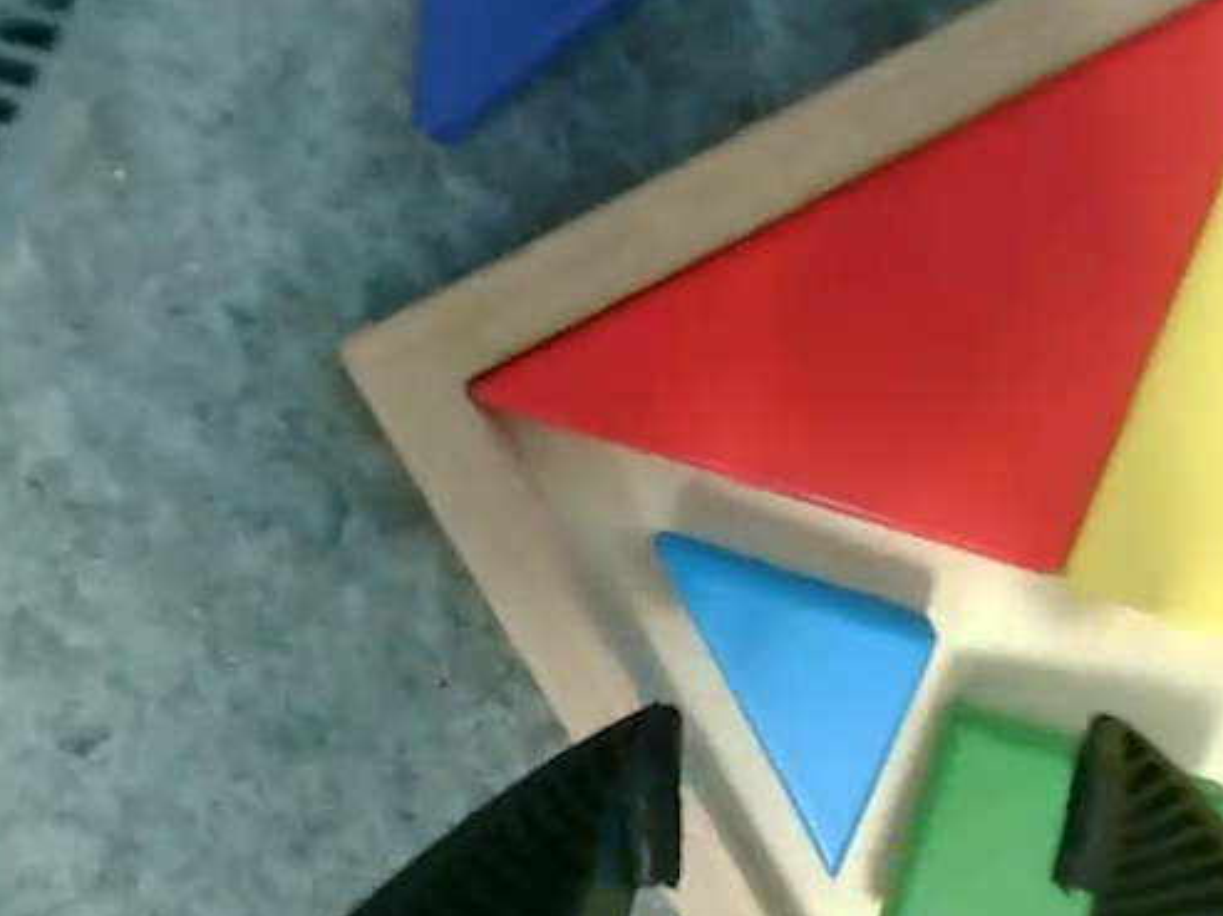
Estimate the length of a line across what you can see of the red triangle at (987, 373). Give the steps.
Physical size ≈ 4.6 cm
Edge pixels: (881, 170), (1073, 537)
Size in the image = √((1073 − 881)² + (537 − 170)²) = 414 px
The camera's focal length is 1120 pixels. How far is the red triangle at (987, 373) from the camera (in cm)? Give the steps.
Depth = focal length × physical size ÷ size in the image = 1120 × 4.6 ÷ 414 = 12.4 cm
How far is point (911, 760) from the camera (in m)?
0.141
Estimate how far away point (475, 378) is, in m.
0.122
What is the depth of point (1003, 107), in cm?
11.6
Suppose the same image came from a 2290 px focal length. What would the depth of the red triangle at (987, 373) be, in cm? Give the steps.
Depth = focal length × physical size ÷ size in the image = 2290 × 4.6 ÷ 414 = 25.4 cm
